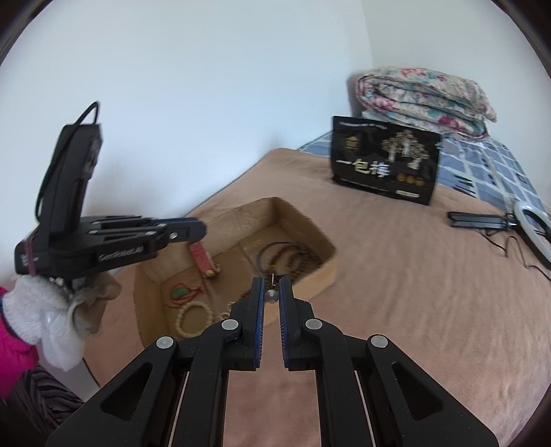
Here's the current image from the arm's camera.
Operator: What's the z-distance of the tan blanket at (395, 326) from the camera, in millimeters? Answer in a sentence.
Robot: I'd say 205 mm.
Operator: What's the z-distance of the surface at (413, 271) from the camera, in millimeters? Answer in a sentence.
Robot: I'd say 254 mm.
Operator: What's the z-distance of the surface at (300, 332) from the camera, in millimeters? Answer in a sentence.
Robot: I'd say 76 mm.
Operator: What's the z-distance of the surface at (316, 149) from the camera, in millimeters? Answer in a sentence.
Robot: I'd say 652 mm.
